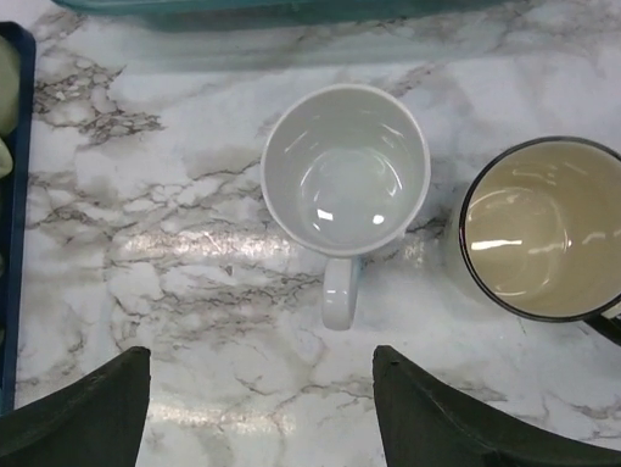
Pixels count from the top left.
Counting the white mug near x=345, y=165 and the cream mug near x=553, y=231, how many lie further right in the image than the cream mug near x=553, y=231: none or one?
none
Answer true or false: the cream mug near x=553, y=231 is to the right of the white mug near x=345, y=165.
true
